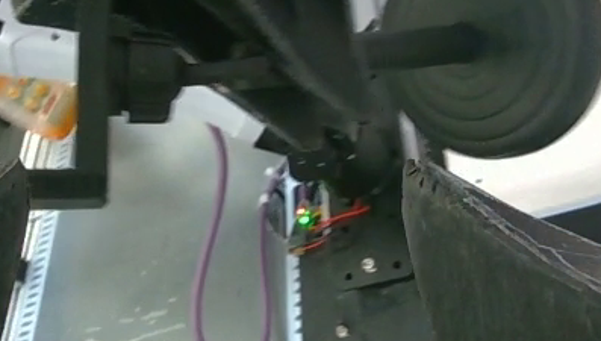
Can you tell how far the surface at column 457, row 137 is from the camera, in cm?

31.1 centimetres

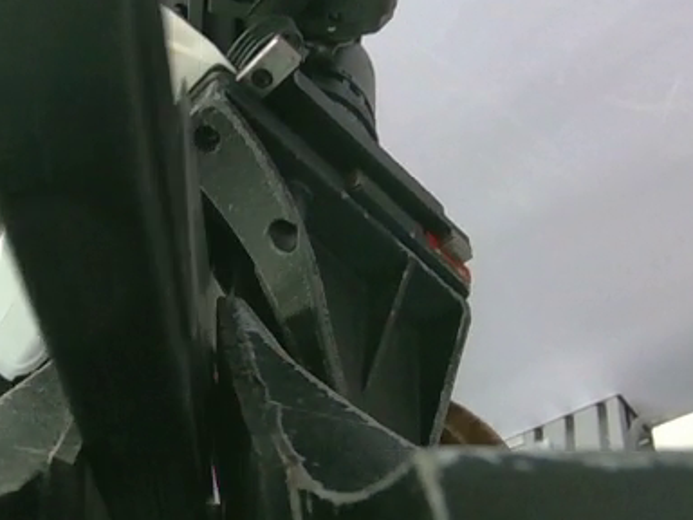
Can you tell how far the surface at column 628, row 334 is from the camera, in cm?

70.7 centimetres

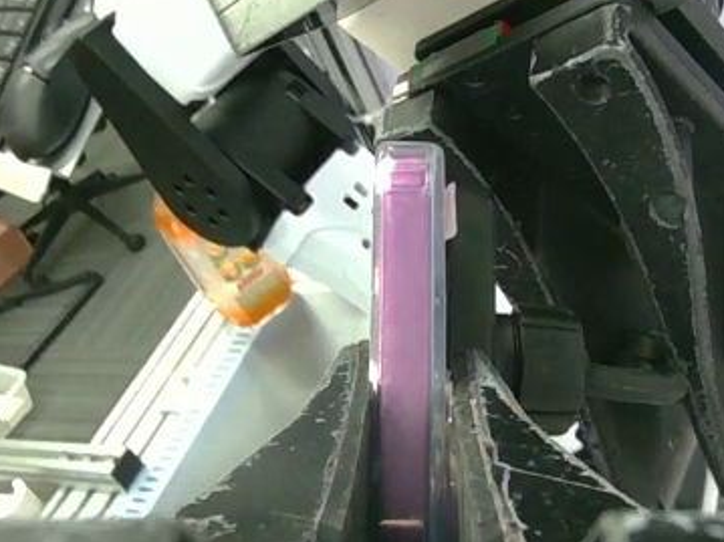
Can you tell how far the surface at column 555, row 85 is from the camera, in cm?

17.9 centimetres

